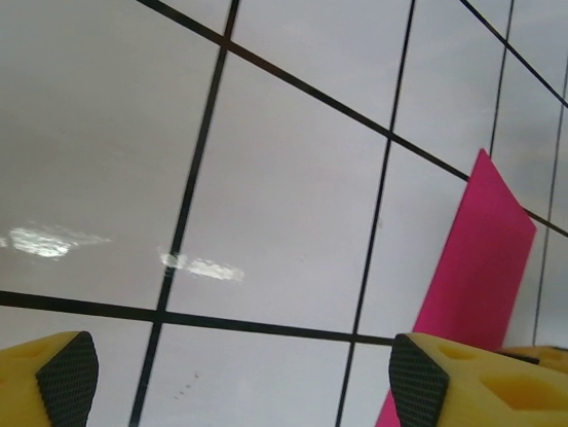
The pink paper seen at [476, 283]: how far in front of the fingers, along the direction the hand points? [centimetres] 13.4 centimetres
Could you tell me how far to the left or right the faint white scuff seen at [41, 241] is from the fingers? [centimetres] Left 5.8 centimetres
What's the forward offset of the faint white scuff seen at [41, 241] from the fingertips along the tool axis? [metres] 0.030 metres
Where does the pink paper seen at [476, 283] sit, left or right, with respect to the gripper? Right
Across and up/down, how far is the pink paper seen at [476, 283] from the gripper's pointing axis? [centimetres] Right 14.6 centimetres / down 8.3 centimetres
